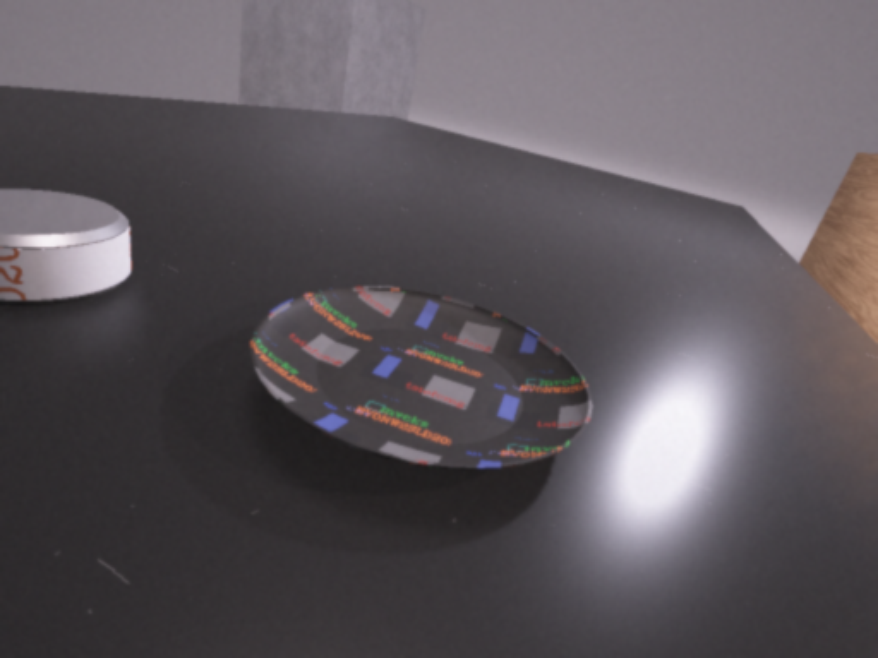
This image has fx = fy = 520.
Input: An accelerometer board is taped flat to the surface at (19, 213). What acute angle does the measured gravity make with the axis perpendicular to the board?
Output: 0°
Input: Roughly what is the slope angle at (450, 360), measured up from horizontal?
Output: 0°
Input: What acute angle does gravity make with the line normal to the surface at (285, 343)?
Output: 23°
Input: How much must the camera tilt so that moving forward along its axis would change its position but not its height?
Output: 25°
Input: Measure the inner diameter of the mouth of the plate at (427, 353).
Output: 6 in
